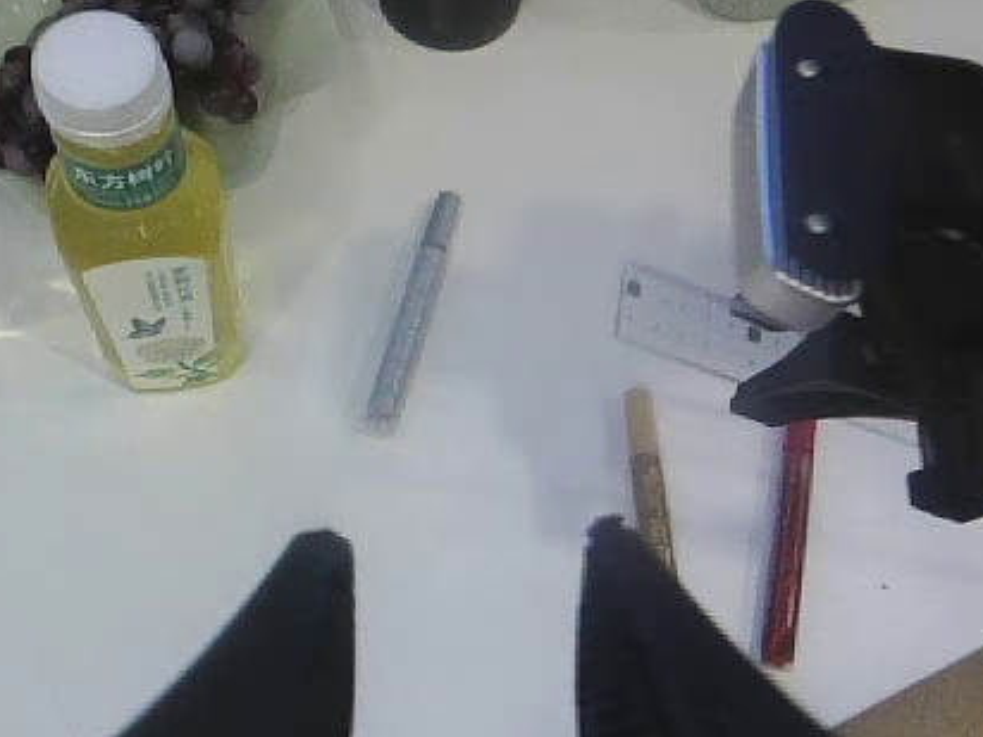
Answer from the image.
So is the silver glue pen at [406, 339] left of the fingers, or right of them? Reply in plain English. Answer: In the photo, the silver glue pen at [406, 339] is found to the left of the gripper.
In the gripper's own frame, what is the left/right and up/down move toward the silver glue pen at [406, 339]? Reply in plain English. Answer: The alignment correction needed for the silver glue pen at [406, 339] in the gripper's own frame is 2.3 cm left and 13.7 cm down.
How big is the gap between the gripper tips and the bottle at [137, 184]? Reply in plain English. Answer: The gap from the gripper tips to the bottle at [137, 184] is around 29.9 cm.
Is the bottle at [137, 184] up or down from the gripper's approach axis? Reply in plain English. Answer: For pointing at the bottle at [137, 184], the required vertical shift in gripper coordinates is down.
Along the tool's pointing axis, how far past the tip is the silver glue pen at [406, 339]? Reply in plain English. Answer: The axial distance from the jaws to the silver glue pen at [406, 339] is 39.5 cm.
